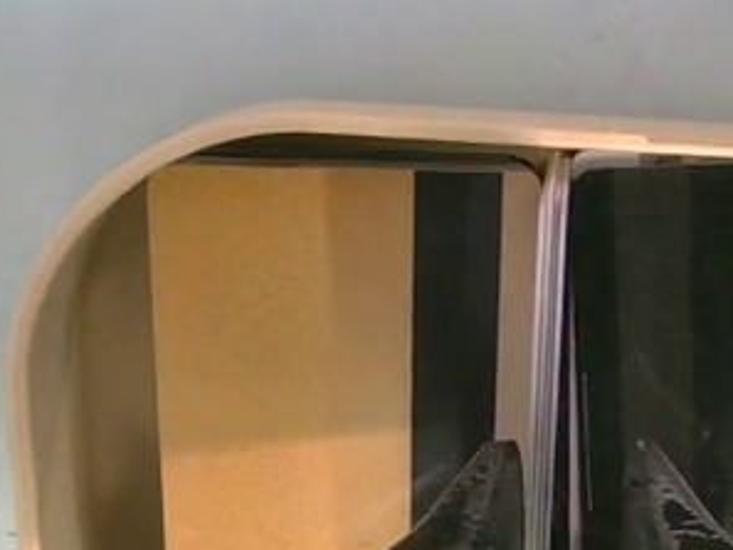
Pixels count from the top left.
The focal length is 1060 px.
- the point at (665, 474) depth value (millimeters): 122
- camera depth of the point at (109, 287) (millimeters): 159
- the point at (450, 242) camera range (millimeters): 154
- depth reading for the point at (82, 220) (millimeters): 146
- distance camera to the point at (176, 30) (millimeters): 179
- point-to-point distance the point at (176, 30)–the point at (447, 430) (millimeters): 77
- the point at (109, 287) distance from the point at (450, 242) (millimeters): 48
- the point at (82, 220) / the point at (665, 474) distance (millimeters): 81
